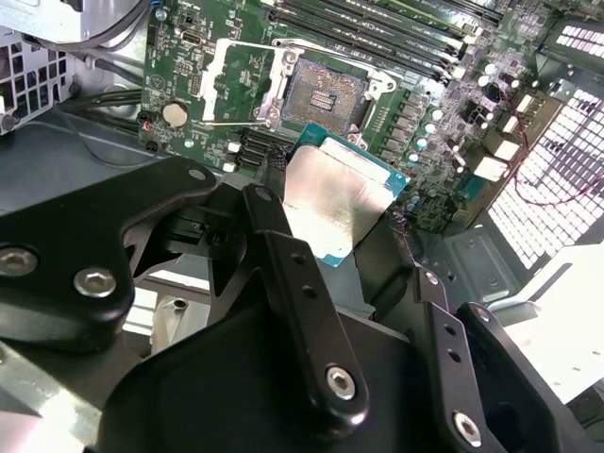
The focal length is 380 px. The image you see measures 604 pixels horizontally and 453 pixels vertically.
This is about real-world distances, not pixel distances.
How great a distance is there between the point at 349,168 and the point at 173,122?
8.88 inches

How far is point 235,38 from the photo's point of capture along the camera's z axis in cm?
28.1

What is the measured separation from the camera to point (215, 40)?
0.928 feet

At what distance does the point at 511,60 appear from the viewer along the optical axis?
0.28m

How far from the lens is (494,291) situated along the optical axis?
0.26 metres

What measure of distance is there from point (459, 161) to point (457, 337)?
0.28m

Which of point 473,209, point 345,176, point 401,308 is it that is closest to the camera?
point 401,308

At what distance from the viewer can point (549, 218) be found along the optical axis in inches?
10.07

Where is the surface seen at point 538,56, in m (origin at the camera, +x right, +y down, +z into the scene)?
(0.181, -0.129, 0.282)

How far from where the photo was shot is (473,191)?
0.34 m

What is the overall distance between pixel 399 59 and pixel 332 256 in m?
0.20

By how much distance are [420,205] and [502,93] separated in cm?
11.8

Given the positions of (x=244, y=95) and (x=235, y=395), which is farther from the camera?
(x=244, y=95)

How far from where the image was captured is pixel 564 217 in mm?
244

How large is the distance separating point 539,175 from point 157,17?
0.31 meters

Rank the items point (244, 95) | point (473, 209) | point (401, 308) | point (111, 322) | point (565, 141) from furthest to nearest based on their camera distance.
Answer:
point (473, 209), point (244, 95), point (565, 141), point (401, 308), point (111, 322)

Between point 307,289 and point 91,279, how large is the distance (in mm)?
41

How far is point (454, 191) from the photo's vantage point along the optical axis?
0.35 metres

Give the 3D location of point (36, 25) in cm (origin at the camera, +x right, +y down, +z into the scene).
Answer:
(-14.6, -11.0, 20.5)

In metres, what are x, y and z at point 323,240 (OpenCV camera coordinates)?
(0.009, 0.006, 0.153)

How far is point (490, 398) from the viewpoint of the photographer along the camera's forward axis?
0.09 metres

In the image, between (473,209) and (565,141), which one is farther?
(473,209)
